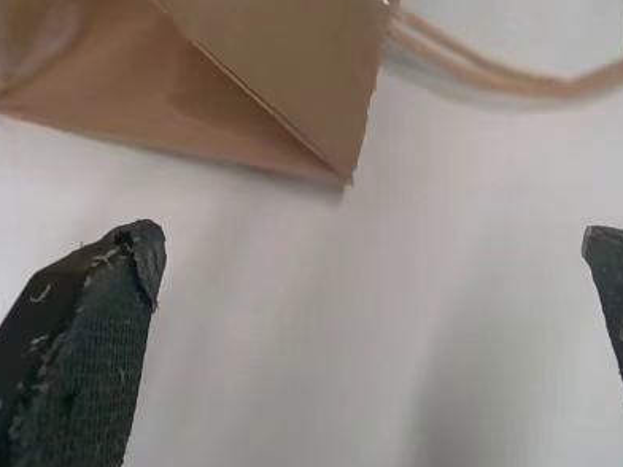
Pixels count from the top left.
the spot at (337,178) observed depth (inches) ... 7.0
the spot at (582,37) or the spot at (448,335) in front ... spot at (448,335)
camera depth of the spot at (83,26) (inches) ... 7.7
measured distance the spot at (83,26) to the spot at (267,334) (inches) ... 4.6
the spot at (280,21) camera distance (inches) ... 6.2
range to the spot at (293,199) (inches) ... 7.0
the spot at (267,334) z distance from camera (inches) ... 6.2
